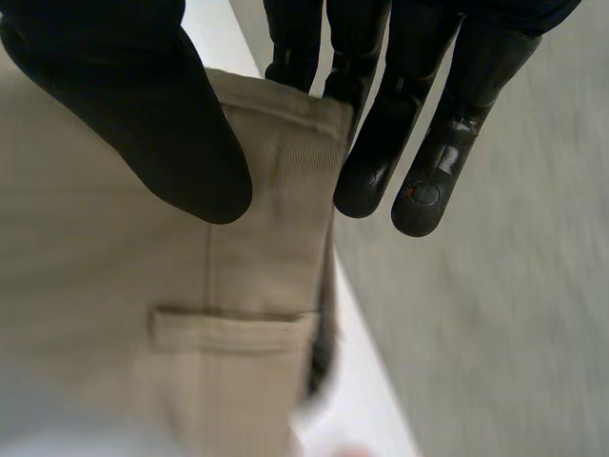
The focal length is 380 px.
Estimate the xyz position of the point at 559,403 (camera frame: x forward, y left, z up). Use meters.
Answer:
(0.503, -0.350, -0.241)

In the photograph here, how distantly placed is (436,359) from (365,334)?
0.11 meters

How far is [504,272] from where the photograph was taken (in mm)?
540

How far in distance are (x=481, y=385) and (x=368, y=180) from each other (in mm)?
544

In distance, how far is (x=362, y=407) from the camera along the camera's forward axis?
0.49 m

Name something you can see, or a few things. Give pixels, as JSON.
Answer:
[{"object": "stitched band", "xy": [286, 114]}]

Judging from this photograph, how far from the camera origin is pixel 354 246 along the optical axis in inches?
25.47

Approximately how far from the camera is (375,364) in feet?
1.96

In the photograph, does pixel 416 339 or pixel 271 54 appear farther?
pixel 271 54

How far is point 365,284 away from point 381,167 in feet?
1.73

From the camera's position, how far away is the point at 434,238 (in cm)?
58.7

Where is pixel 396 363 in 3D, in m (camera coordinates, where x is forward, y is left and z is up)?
(0.605, -0.154, -0.223)

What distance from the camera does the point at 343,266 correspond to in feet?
2.15

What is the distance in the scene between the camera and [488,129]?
22.02 inches

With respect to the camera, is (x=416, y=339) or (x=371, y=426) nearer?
(x=371, y=426)

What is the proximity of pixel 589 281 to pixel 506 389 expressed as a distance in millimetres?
188

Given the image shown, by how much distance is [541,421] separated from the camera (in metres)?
0.51

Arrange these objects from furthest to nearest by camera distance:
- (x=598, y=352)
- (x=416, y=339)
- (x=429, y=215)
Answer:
1. (x=416, y=339)
2. (x=598, y=352)
3. (x=429, y=215)
